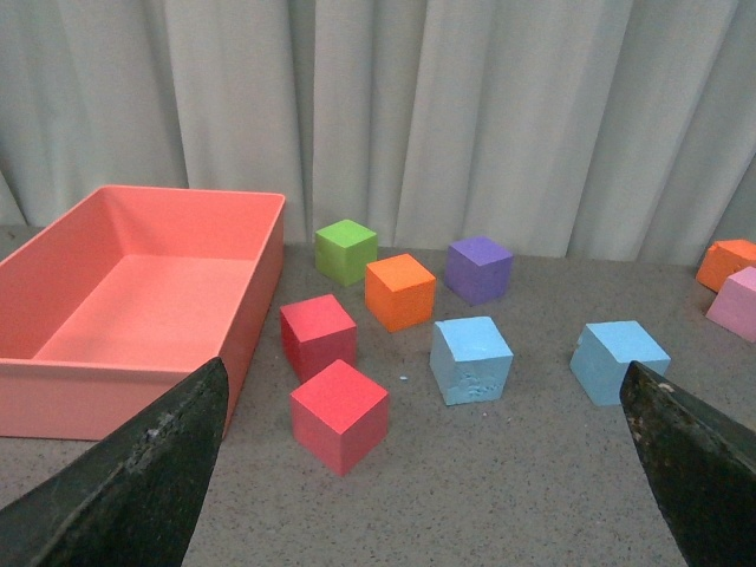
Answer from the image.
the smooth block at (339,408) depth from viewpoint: 37.8 centimeters
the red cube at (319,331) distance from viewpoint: 45.6 centimeters
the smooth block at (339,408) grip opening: 8.0 centimeters
